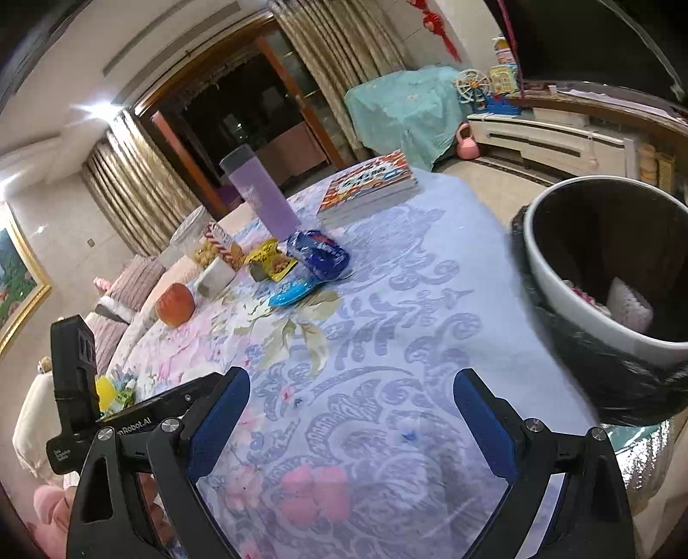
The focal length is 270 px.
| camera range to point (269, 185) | 43.0 cm |
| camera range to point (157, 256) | 241.5 cm |
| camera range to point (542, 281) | 13.1 cm |
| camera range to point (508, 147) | 117.6 cm |
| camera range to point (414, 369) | 16.8 cm |
